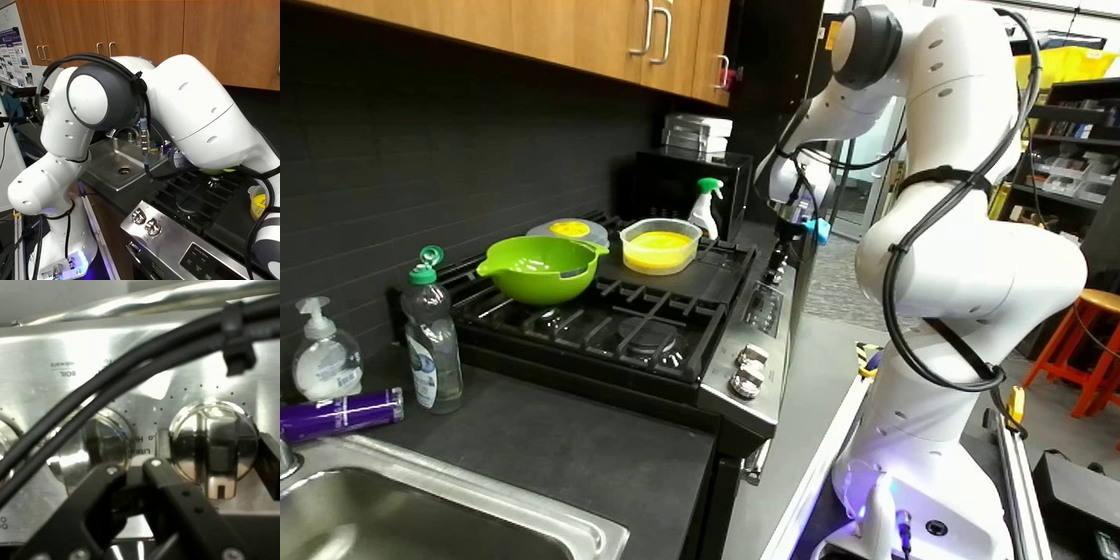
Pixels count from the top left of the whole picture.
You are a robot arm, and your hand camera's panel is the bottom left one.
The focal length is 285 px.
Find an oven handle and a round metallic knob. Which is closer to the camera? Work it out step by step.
Oven handle: at (147, 303), depth ≈ 25.3 cm
Round metallic knob: at (221, 446), depth ≈ 14.2 cm
Compare the depths: 14.2 < 25.3
Closer to the camera: round metallic knob
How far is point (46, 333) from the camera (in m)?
0.16
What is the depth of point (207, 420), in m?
0.14
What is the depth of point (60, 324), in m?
0.17
